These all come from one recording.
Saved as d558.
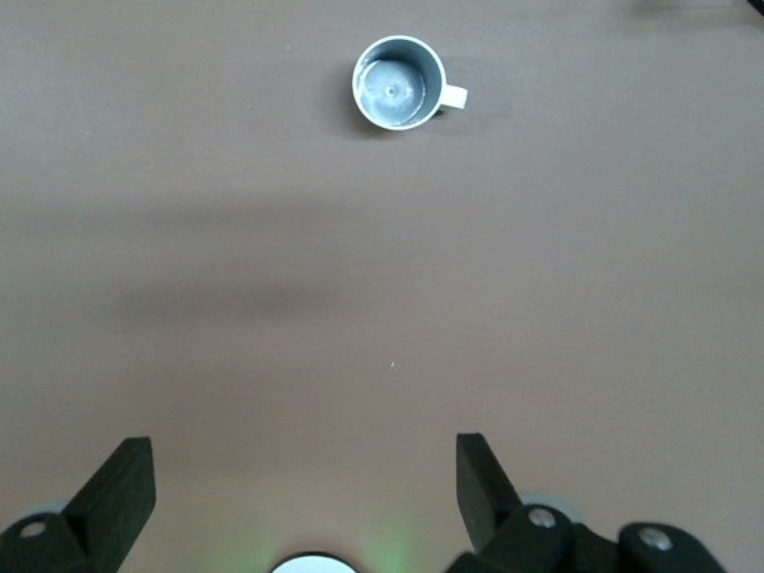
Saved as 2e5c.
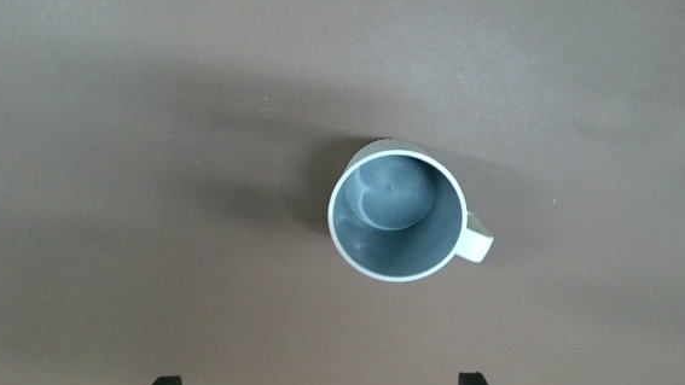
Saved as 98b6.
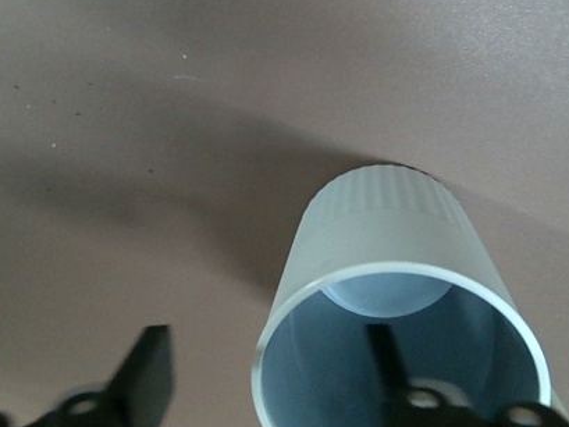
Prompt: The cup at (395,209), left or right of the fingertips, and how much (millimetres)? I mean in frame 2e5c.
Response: Right 46mm

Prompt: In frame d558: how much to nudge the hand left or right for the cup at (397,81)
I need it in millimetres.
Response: Right 74mm

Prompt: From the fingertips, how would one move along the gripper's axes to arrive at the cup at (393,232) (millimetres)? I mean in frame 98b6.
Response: Right 37mm, up 37mm, back 4mm

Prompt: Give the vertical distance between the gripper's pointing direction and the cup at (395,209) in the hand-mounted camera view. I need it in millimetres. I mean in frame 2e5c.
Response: Up 36mm

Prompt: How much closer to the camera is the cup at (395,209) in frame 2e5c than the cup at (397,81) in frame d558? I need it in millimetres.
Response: 165mm

